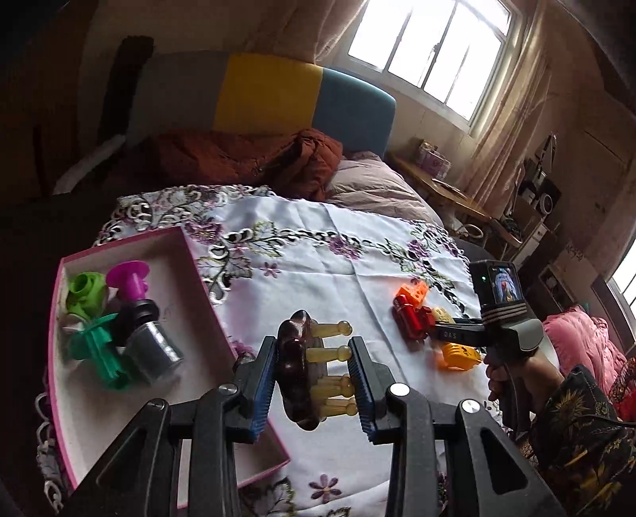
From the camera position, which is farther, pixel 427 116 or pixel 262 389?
pixel 427 116

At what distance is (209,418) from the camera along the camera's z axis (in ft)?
0.198

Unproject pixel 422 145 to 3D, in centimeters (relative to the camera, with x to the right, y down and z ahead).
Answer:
(68.2, -82.2, 124.4)

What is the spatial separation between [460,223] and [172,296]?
1377mm

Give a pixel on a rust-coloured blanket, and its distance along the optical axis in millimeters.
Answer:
[238,159], 635 millimeters

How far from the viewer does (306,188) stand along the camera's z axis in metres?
0.662

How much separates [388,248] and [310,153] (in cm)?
39.8

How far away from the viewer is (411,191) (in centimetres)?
73.5

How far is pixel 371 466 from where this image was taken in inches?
6.94

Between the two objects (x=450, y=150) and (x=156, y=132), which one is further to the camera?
(x=450, y=150)

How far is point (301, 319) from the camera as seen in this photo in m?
0.122

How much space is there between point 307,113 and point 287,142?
235 millimetres

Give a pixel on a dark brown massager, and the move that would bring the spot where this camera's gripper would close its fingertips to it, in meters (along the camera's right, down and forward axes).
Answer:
(296, 369), offset (-0.007, 0.006, -0.028)

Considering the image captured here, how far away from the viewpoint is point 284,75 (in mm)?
690

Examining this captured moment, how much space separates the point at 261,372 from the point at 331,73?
3.546 ft

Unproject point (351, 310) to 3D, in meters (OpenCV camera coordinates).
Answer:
(0.052, 0.043, 0.320)

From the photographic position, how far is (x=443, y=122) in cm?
118.0

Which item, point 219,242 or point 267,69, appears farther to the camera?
point 267,69

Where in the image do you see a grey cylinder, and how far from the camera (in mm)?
[153,353], 160 mm

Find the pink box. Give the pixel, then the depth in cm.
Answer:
(206, 318), 23.4 cm

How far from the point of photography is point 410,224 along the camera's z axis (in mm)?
592
